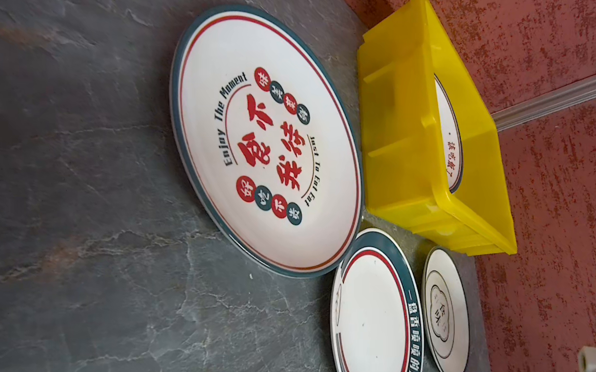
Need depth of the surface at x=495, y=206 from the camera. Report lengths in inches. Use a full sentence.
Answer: In this image, the depth of the surface at x=495, y=206 is roughly 22 inches.
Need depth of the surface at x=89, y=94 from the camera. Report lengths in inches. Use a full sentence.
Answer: In this image, the depth of the surface at x=89, y=94 is roughly 8 inches.
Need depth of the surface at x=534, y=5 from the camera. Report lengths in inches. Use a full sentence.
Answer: In this image, the depth of the surface at x=534, y=5 is roughly 20 inches.
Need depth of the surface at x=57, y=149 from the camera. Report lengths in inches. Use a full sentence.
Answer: In this image, the depth of the surface at x=57, y=149 is roughly 7 inches.
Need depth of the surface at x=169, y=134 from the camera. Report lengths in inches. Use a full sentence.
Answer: In this image, the depth of the surface at x=169, y=134 is roughly 9 inches.
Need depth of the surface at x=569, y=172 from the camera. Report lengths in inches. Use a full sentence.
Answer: In this image, the depth of the surface at x=569, y=172 is roughly 26 inches.
